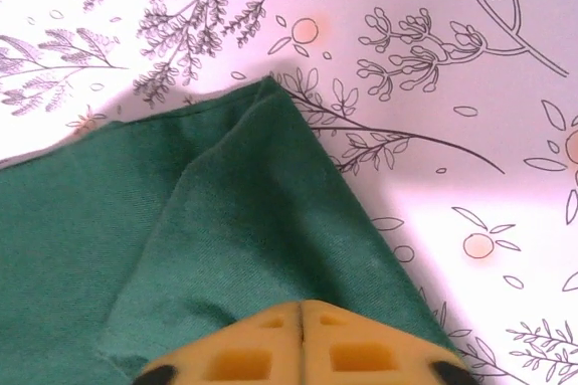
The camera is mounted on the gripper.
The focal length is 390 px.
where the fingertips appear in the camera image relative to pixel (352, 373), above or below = above
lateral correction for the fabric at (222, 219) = left
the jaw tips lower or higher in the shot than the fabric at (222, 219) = lower
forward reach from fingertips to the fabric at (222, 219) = 1.5in
